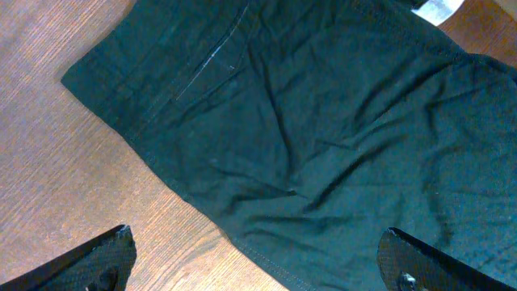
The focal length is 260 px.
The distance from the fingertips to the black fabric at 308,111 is 22 cm.
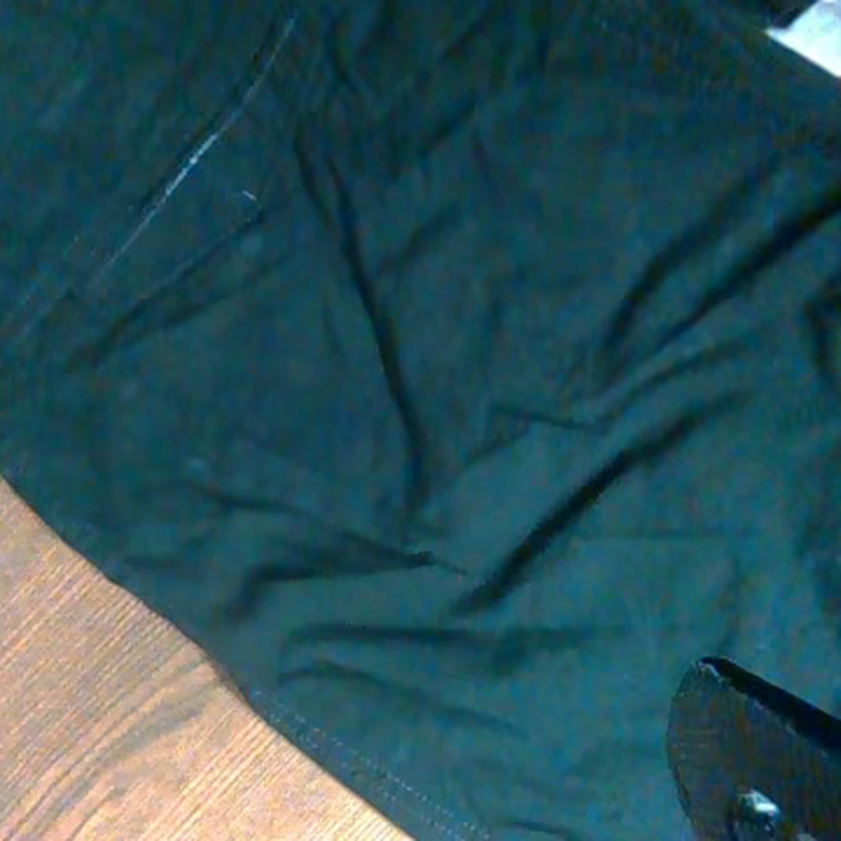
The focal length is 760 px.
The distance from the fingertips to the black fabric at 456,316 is 22 cm.
